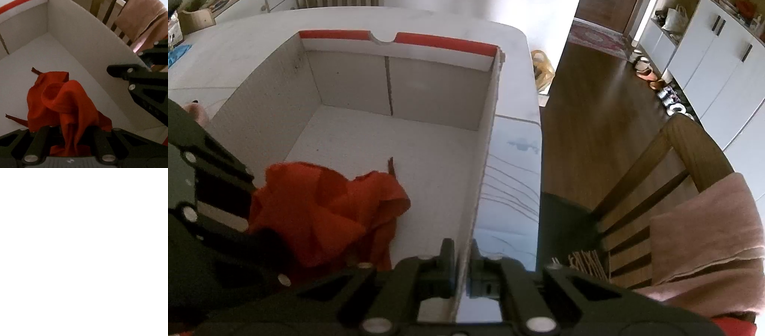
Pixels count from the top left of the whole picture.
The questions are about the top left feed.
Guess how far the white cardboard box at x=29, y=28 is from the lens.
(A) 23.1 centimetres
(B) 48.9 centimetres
A
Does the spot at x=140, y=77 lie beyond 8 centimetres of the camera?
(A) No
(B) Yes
B
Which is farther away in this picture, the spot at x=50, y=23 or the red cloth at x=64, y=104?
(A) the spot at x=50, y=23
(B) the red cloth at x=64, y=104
A
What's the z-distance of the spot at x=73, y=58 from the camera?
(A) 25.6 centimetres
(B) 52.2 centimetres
A
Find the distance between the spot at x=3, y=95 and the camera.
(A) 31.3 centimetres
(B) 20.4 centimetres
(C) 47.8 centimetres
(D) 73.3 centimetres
B
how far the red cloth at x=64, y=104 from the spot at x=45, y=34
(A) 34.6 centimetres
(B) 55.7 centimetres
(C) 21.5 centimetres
C
